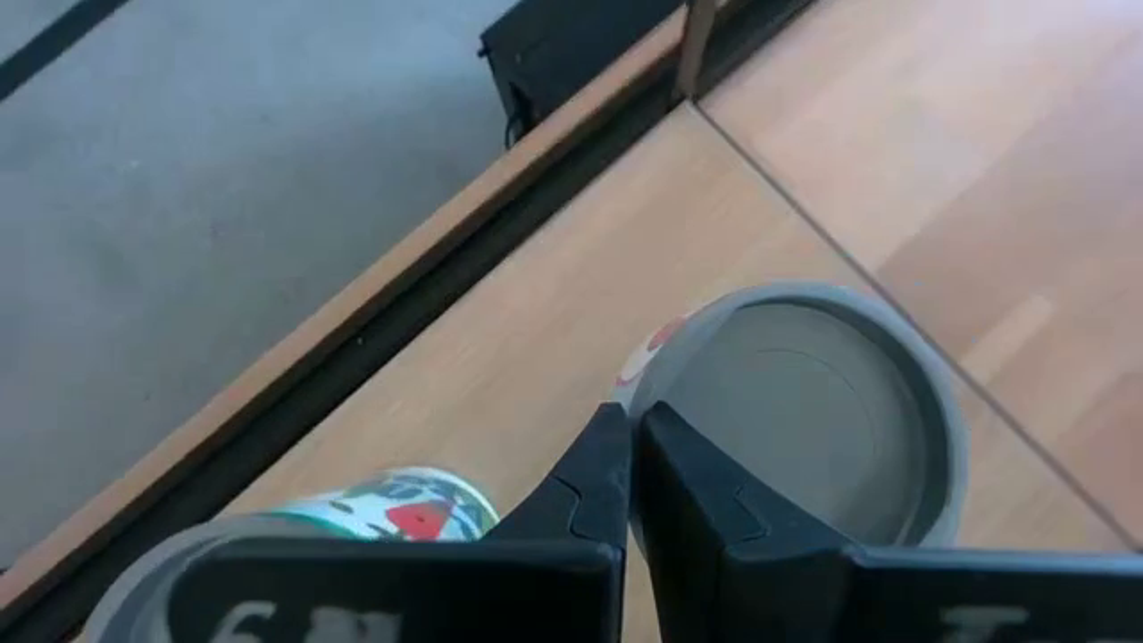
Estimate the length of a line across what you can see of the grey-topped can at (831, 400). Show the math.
Real size: about 5.8 cm
Opposite edges: (686, 318), (967, 477)
Size in the image = sqrt((967 - 686)^2 + (477 - 318)^2) = 323 px
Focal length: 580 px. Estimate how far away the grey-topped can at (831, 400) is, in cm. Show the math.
Distance = focal length * real size / size in the image = 580 * 5.8 / 323 = 10.4 cm
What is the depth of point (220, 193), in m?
1.144
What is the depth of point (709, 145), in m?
0.197
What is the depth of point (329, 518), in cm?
10.9
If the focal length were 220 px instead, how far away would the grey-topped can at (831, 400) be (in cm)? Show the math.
Distance = focal length * real size / size in the image = 220 * 5.8 / 323 = 4.0 cm
